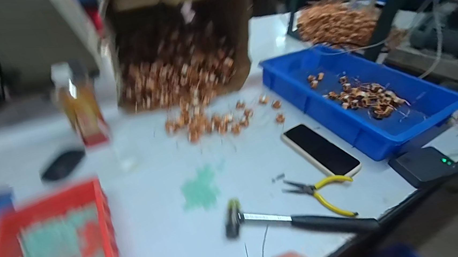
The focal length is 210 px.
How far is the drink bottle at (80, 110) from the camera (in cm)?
45.7
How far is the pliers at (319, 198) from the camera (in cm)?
39.4
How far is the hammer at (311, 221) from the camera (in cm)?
35.1
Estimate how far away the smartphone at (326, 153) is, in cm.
47.3
